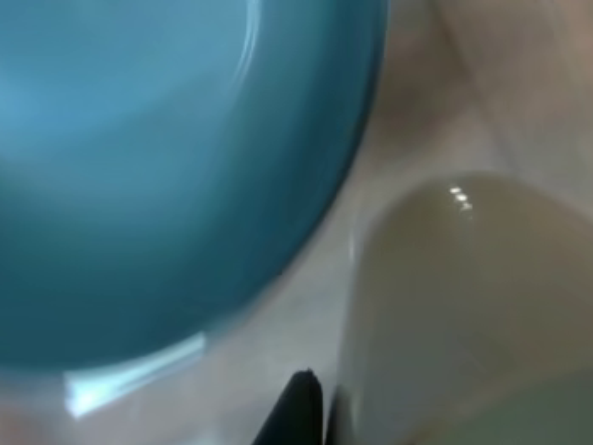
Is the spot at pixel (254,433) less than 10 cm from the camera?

no

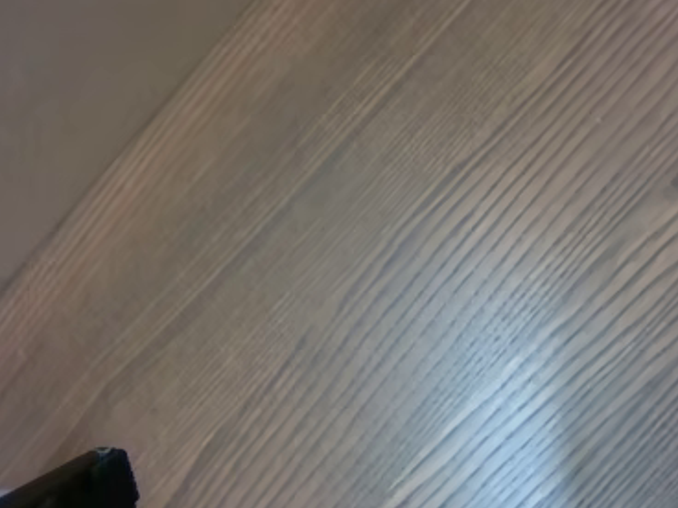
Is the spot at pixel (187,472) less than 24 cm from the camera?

no

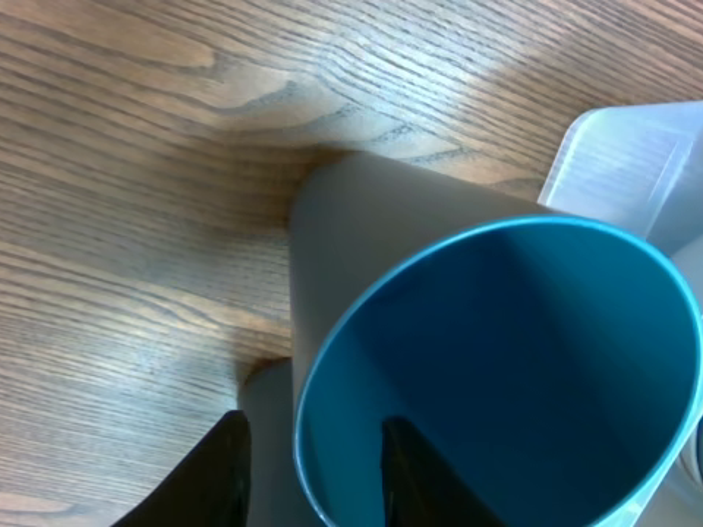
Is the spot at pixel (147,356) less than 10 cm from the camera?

no

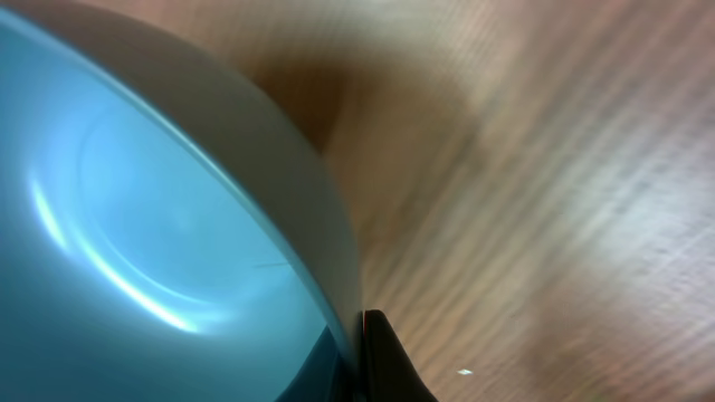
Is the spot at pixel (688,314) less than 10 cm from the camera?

no

